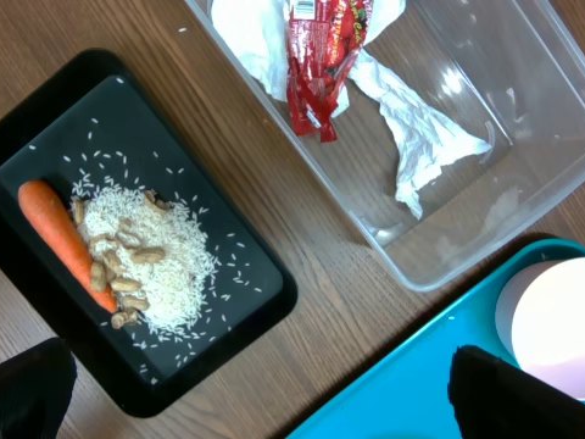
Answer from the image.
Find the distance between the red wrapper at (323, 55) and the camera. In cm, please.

32.1 cm

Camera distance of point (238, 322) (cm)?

36.6 cm

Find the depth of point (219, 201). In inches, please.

13.9 in

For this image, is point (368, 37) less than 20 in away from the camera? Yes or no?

yes

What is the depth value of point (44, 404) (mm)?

79 mm

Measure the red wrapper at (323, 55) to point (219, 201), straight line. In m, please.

0.150 m

